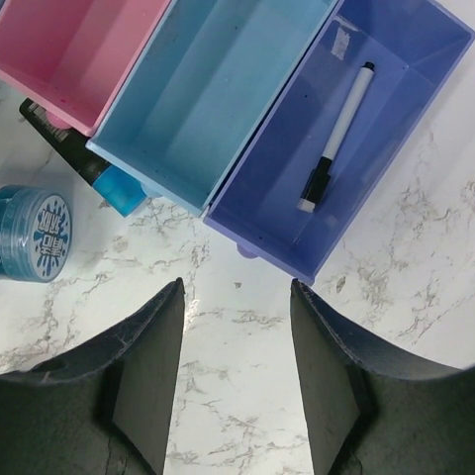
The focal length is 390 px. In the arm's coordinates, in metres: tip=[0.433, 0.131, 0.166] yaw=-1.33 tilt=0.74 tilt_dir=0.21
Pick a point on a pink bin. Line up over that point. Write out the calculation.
Pink bin: pixel (68, 53)
Spot straight below the gripper: (233, 240)
Error right in the image ≈ -0.115 m
Error up in the image ≈ 0.136 m
Image right, in the arm's axes = (cos(yaw), sin(yaw)) = (cos(-1.33), sin(-1.33)) = (0.238, -0.971)
Image up, in the arm's axes = (-sin(yaw), cos(yaw)) = (0.971, 0.238)
Move = error right × image right + error up × image up = -0.115 × (0.238, -0.971) + 0.136 × (0.971, 0.238) = (0.105, 0.144) m
Goal = tip + move = (0.433, 0.131) + (0.105, 0.144) = (0.538, 0.275) m
Length of the move = √(0.105² + 0.144²) = 0.178 m
Lined up to begin with (within 0.02 m)? 0.178 ≥ 0.02, so no
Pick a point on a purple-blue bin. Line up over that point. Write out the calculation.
Purple-blue bin: pixel (414, 40)
Spot straight below the gripper: (233, 240)
Error right in the image ≈ 0.112 m
Error up in the image ≈ 0.130 m
Image right, in the arm's axes = (cos(yaw), sin(yaw)) = (cos(-1.33), sin(-1.33)) = (0.238, -0.971)
Image up, in the arm's axes = (-sin(yaw), cos(yaw)) = (0.971, 0.238)
Move = error right × image right + error up × image up = 0.112 × (0.238, -0.971) + 0.130 × (0.971, 0.238) = (0.153, -0.078) m
Goal = tip + move = (0.433, 0.131) + (0.153, -0.078) = (0.586, 0.053) m
Length of the move = √(0.153² + (-0.078)²) = 0.172 m
Lined up to begin with (within 0.02 m)? 0.172 ≥ 0.02, so no
